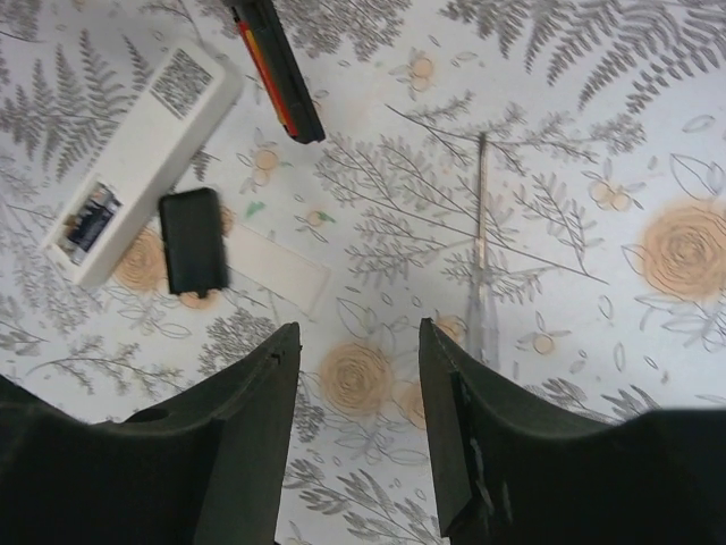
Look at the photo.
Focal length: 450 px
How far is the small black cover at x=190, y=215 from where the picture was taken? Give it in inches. Maybe 10 in.
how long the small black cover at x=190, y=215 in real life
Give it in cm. 6 cm, roughly.
